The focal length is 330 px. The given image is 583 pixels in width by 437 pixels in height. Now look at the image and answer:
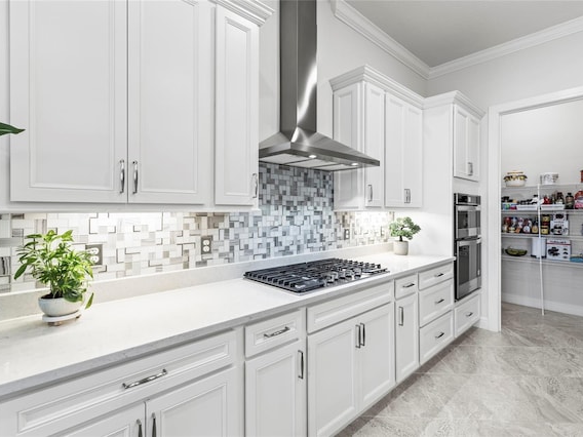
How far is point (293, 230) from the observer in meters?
2.47

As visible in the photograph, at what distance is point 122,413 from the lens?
42.0 inches

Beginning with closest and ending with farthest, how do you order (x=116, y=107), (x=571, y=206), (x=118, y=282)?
(x=116, y=107)
(x=118, y=282)
(x=571, y=206)

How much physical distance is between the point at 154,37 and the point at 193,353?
1.34 meters

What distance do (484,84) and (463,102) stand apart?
0.72m

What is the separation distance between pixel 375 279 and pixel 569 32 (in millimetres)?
3258

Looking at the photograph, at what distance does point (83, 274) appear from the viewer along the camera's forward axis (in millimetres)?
1272

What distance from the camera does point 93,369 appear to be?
101 centimetres

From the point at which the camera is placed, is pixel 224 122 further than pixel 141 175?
Yes

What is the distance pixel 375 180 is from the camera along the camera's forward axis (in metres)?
2.69

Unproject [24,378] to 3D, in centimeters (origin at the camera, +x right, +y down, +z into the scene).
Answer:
(-72, 43, 87)

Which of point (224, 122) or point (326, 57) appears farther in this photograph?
point (326, 57)

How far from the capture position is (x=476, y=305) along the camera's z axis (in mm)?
3580

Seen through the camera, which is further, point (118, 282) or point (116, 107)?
point (118, 282)

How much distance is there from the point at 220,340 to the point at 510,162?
5091 millimetres

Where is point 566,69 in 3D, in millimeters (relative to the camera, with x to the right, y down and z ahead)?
(2673, -1454, 3186)

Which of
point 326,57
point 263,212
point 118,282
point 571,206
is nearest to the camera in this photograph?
point 118,282

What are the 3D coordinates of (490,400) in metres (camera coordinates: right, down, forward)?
(1.40, 1.28, 2.30)

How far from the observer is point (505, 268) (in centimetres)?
485

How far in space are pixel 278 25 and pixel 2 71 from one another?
1.83 metres

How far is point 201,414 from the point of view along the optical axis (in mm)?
1254

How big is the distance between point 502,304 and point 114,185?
530 cm

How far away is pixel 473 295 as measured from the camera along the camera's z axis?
11.3 ft
